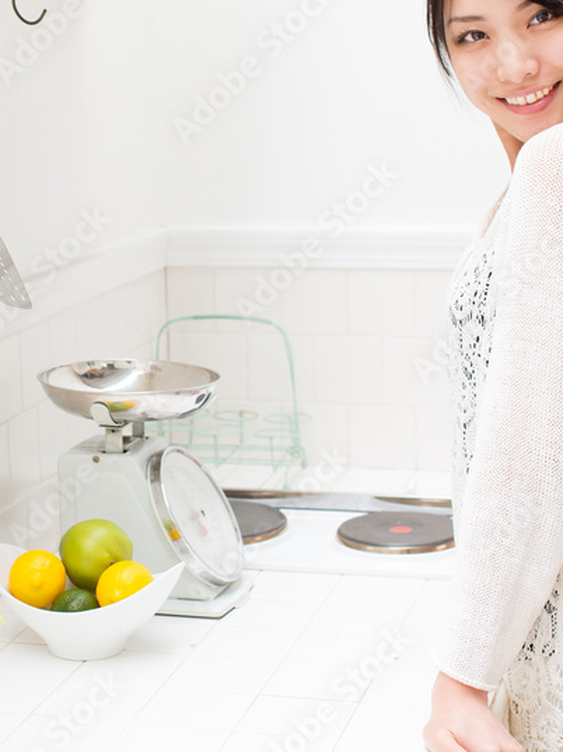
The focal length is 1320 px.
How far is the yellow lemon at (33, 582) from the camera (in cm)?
155.7
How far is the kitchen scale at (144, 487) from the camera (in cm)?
168.8
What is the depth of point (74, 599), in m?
1.539
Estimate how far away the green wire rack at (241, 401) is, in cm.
243.2
